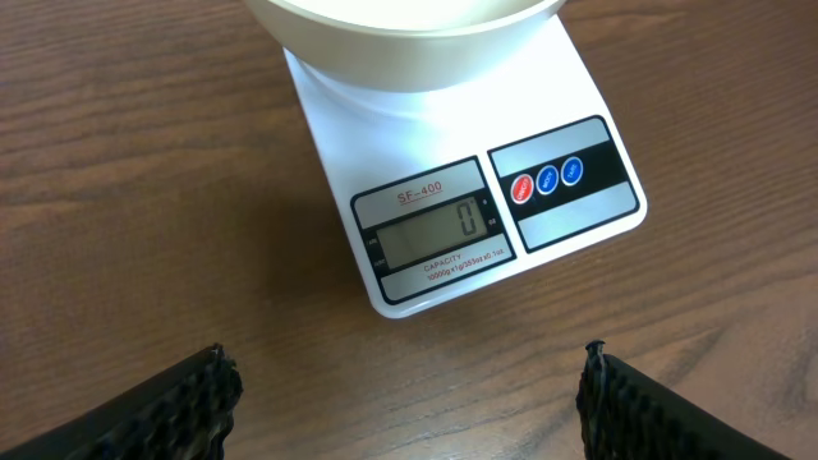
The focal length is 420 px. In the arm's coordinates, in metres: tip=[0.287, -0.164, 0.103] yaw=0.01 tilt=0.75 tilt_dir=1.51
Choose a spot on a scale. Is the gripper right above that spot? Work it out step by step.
Scale: pixel (481, 174)
Spot straight below the gripper: (394, 366)
Offset right in the picture ≈ 0.040 m
Offset up in the picture ≈ 0.092 m
Picture right, in the arm's axes = (cos(yaw), sin(yaw)) = (cos(0.01), sin(0.01)) = (1.000, 0.010)
Picture up, in the arm's axes = (-sin(yaw), cos(yaw)) = (-0.010, 1.000)
Move = offset right × picture right + offset up × picture up = 0.040 × (1.000, 0.010) + 0.092 × (-0.010, 1.000) = (0.039, 0.092) m
Target = tip + move = (0.287, -0.164) + (0.039, 0.092) = (0.326, -0.072) m
Distance to move = √(0.039² + 0.092²) = 0.100 m
Lined up (within 0.02 m)? 0.100 ≥ 0.02, so no
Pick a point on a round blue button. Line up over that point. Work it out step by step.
Round blue button: pixel (571, 166)
Spot straight below the gripper: (394, 366)
Offset right in the picture ≈ 0.088 m
Offset up in the picture ≈ 0.098 m
Picture right, in the arm's axes = (cos(yaw), sin(yaw)) = (cos(0.01), sin(0.01)) = (1.000, 0.010)
Picture up, in the arm's axes = (-sin(yaw), cos(yaw)) = (-0.010, 1.000)
Move = offset right × picture right + offset up × picture up = 0.088 × (1.000, 0.010) + 0.098 × (-0.010, 1.000) = (0.087, 0.099) m
Target = tip + move = (0.287, -0.164) + (0.087, 0.099) = (0.374, -0.065) m
Distance to move = √(0.087² + 0.099²) = 0.132 m
Already lined up (within 0.02 m)? 0.132 ≥ 0.02, so no
